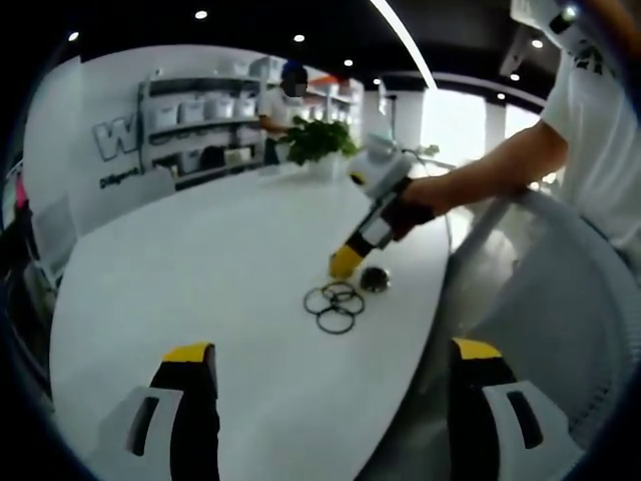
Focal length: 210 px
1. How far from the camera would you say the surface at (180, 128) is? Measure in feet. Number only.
4.9
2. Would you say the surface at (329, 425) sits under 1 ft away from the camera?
yep
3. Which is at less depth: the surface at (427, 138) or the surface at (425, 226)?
surface at (425, 226)
